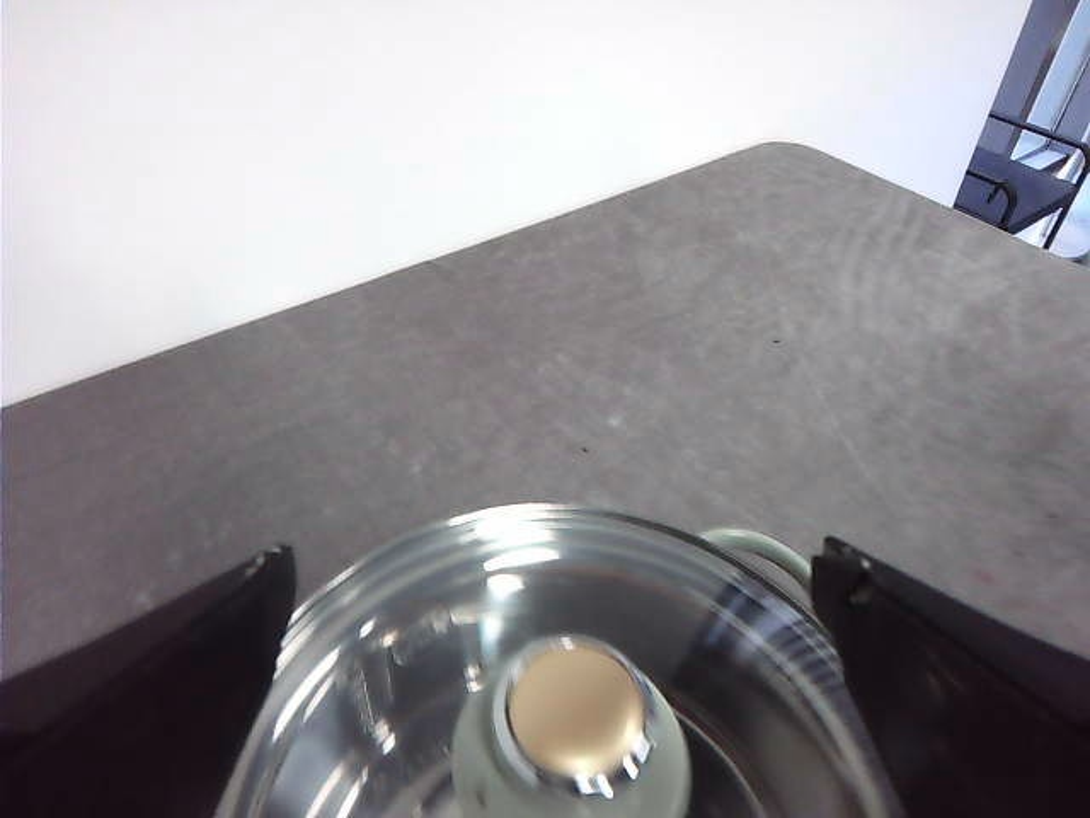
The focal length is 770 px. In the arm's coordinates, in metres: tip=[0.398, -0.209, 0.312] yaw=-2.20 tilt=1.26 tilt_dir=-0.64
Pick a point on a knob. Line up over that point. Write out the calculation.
Knob: at (581, 718)
Going straight down, the gripper lands: below the picture
Offset right in the picture ≈ 0.009 m
Offset up in the picture ≈ 0.033 m
Picture right, in the arm's axes = (cos(yaw), sin(yaw)) = (cos(-2.20), sin(-2.20)) = (-0.589, -0.808)
Picture up, in the arm's axes = (-sin(yaw), cos(yaw)) = (0.808, -0.589)
Move = offset right · picture right + offset up · picture up = 0.009 · (-0.589, -0.808) + 0.033 · (0.808, -0.589) = (0.021, -0.027) m
Goal = tip + move = (0.398, -0.209) + (0.021, -0.027) = (0.419, -0.236) m
Distance to move = √(0.021² + (-0.027)²) = 0.034 m
Lined up to begin with (within 0.02 m)? 0.034 ≥ 0.02, so no
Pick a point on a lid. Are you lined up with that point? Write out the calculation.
Lid: at (562, 680)
Going straight down, the gripper lands: below the picture
Offset right in the picture ≈ 0.004 m
Offset up in the picture ≈ 0.044 m
Picture right, in the arm's axes = (cos(yaw), sin(yaw)) = (cos(-2.20), sin(-2.20)) = (-0.589, -0.808)
Picture up, in the arm's axes = (-sin(yaw), cos(yaw)) = (0.808, -0.589)
Move = offset right · picture right + offset up · picture up = 0.004 · (-0.589, -0.808) + 0.044 · (0.808, -0.589) = (0.033, -0.029) m
Goal = tip + move = (0.398, -0.209) + (0.033, -0.029) = (0.431, -0.238) m
Distance to move = √(0.033² + (-0.029)²) = 0.044 m
Lined up (within 0.02 m)? 0.044 ≥ 0.02, so no
